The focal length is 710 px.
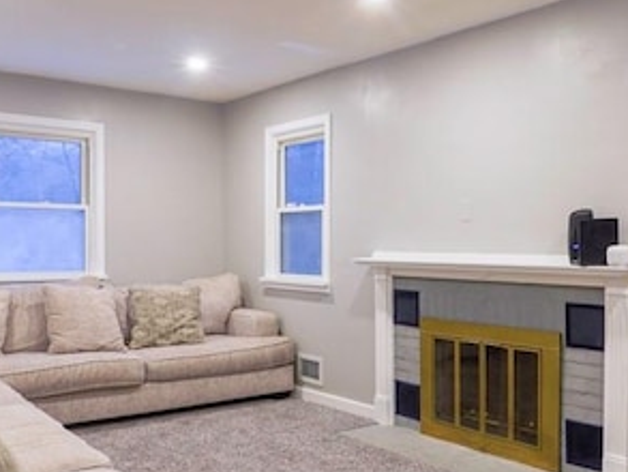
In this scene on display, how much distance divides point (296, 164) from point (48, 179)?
186cm

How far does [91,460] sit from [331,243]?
3.02 meters

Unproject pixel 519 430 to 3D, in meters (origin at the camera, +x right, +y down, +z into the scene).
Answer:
(1.09, 1.03, 3.74)

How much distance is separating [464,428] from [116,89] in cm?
360

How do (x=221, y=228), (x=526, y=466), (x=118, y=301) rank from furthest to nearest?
(x=221, y=228)
(x=118, y=301)
(x=526, y=466)

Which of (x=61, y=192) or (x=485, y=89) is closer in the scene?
(x=485, y=89)

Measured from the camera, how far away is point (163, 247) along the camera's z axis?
19.0 ft

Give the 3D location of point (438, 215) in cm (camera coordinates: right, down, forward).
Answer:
(75, -12, 427)

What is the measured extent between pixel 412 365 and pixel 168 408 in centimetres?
162

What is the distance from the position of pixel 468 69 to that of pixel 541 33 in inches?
19.3

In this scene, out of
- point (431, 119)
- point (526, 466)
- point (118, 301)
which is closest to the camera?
point (526, 466)

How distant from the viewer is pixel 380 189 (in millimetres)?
4649

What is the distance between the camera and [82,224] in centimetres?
546

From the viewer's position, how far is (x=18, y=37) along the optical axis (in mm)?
4235

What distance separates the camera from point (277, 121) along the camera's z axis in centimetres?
550

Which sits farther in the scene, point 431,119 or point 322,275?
point 322,275

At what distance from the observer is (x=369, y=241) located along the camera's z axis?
15.5 feet

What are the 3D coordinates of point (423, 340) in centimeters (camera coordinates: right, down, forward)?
(66, 63, 427)

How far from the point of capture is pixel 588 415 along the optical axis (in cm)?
342

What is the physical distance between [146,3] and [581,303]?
2.64m

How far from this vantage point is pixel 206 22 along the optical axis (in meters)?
3.95

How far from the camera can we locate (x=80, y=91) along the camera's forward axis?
17.7 feet
